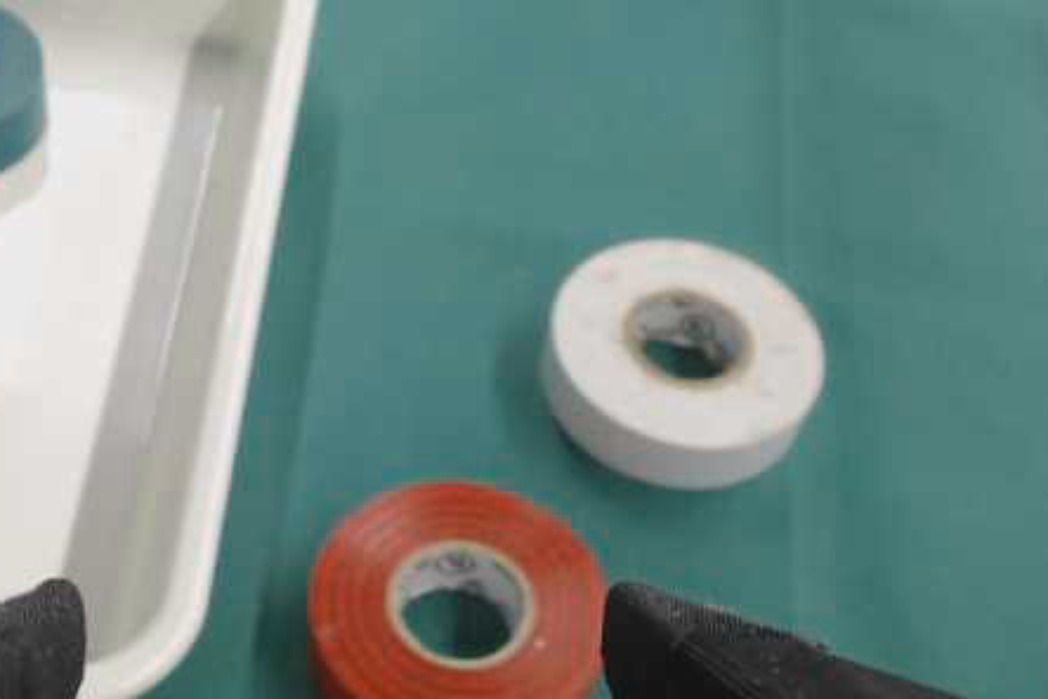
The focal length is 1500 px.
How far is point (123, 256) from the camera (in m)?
0.439
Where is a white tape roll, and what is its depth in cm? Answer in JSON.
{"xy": [640, 301], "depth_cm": 42.2}
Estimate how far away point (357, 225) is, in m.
0.455
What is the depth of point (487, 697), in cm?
34.8
